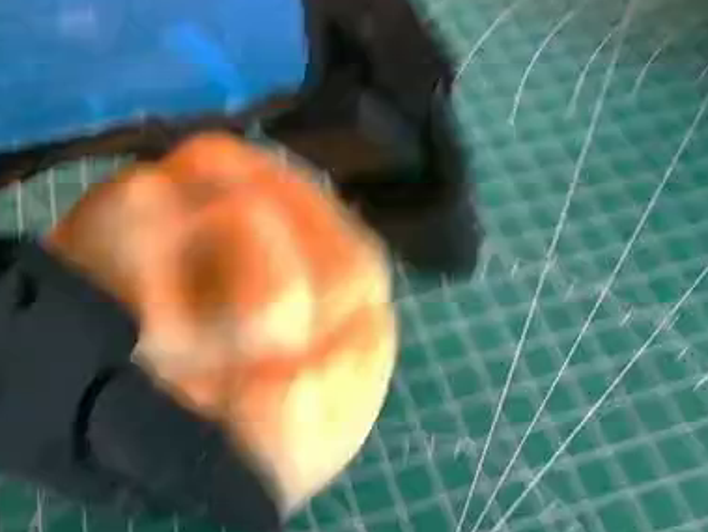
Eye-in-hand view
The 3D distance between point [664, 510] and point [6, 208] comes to 184 mm.
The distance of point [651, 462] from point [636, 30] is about 145 mm.
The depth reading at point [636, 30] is 245 mm.
